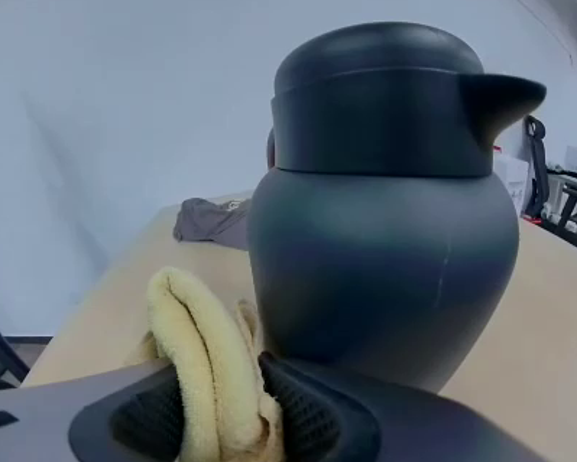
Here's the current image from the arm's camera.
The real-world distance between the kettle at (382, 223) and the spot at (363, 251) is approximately 1.0 cm.
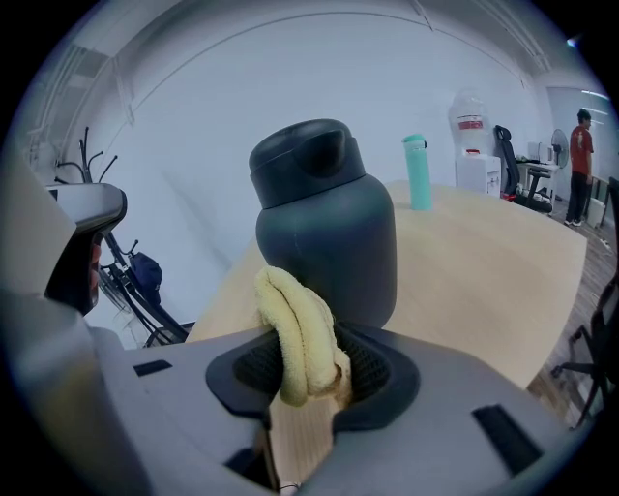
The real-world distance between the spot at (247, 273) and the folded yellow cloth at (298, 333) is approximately 42.8 cm.
